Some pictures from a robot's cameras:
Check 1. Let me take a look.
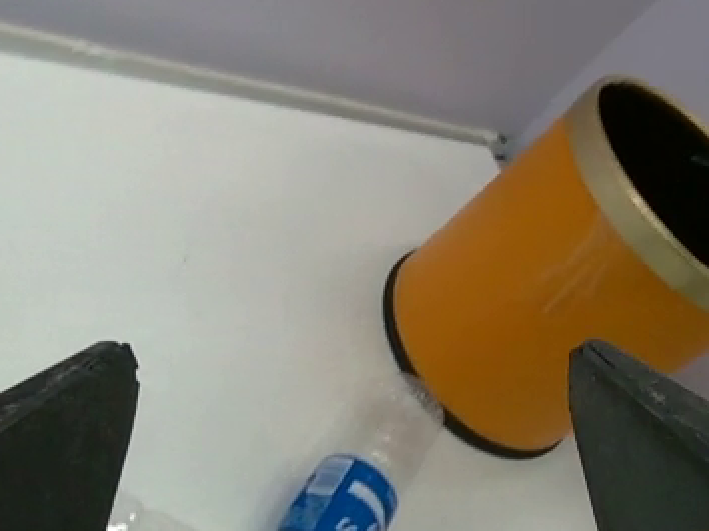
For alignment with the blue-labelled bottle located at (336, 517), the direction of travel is left.
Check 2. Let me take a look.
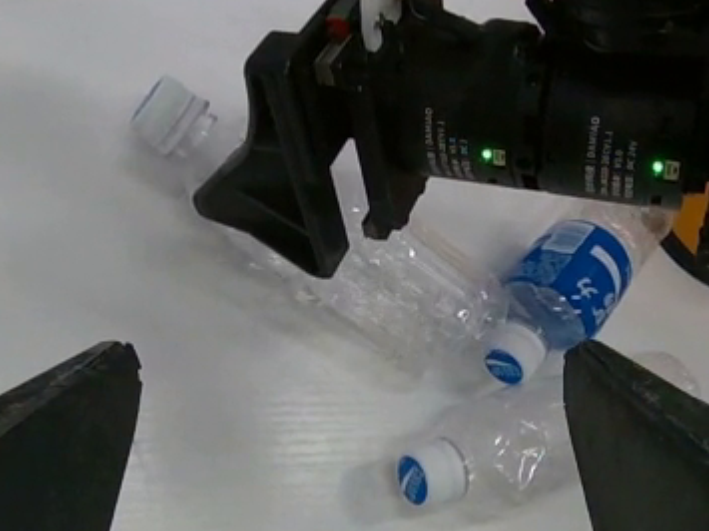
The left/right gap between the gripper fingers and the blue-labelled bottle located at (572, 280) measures 115 mm to the right.
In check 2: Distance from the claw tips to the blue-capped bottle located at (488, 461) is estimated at 255 mm.
